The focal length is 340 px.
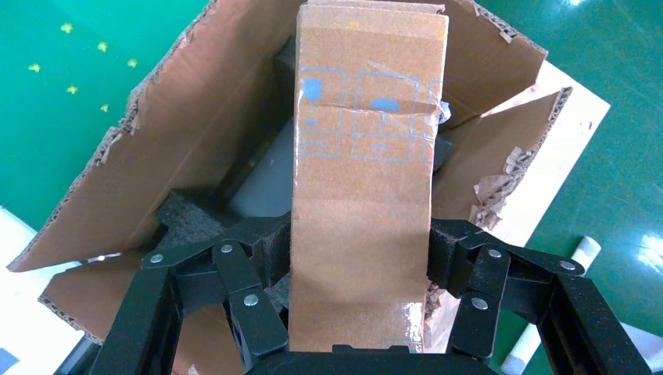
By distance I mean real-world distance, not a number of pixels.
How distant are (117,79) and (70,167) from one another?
15.6 cm

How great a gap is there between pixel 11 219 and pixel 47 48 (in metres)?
0.268

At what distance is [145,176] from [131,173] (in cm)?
2.3

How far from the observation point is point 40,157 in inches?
20.64

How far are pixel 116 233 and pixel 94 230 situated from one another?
0.135 feet

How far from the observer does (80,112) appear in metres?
0.524

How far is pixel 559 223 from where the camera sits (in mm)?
1023

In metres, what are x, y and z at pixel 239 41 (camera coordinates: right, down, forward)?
(-0.100, -0.159, 0.362)

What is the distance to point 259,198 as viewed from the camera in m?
0.534

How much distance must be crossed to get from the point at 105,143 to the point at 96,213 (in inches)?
3.05

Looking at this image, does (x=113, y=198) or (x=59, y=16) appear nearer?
(x=113, y=198)

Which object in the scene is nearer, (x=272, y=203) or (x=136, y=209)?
(x=136, y=209)

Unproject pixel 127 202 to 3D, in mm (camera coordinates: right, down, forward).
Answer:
(-218, 12, 357)

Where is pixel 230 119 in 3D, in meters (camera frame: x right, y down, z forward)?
(-0.140, -0.097, 0.462)

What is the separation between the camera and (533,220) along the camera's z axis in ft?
3.377

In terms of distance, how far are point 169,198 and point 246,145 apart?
183 mm

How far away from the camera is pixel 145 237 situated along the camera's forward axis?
0.438 m

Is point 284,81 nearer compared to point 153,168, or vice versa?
point 153,168

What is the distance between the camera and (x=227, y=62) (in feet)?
1.201

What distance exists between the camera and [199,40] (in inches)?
11.93

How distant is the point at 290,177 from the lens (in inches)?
21.08
